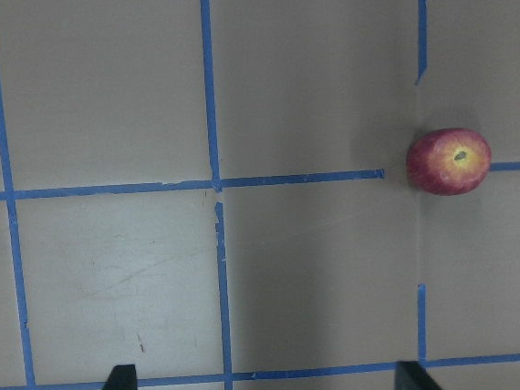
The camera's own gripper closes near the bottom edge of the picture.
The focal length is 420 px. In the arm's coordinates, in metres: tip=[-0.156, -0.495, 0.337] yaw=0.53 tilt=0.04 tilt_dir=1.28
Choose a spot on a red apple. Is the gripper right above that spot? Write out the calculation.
Red apple: pixel (448, 161)
Spot straight below the gripper: (235, 244)
Offset right in the picture ≈ 0.217 m
Offset up in the picture ≈ 0.089 m
Picture right, in the arm's axes = (cos(yaw), sin(yaw)) = (cos(0.53), sin(0.53)) = (0.863, 0.506)
Picture up, in the arm's axes = (-sin(yaw), cos(yaw)) = (-0.506, 0.863)
Move = offset right * picture right + offset up * picture up = 0.217 * (0.863, 0.506) + 0.089 * (-0.506, 0.863) = (0.142, 0.187) m
New position = tip + move = (-0.156, -0.495) + (0.142, 0.187) = (-0.014, -0.308) m
Length of the move = sqrt(0.142^2 + 0.187^2) = 0.235 m
Lined up (within 0.02 m)? 0.235 >= 0.02, so no
